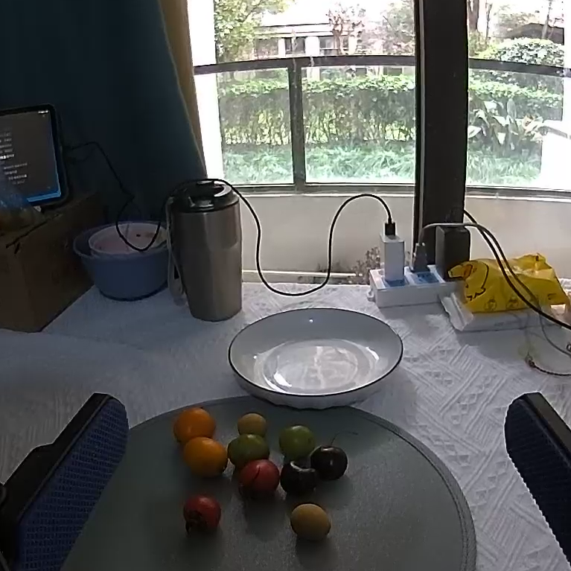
Would nudging the camera leftward bring the cardboard box at (2, 275) closer to the middle of the view? -> yes
Is the left half of the image free of the cardboard box at (2, 275)? -> no
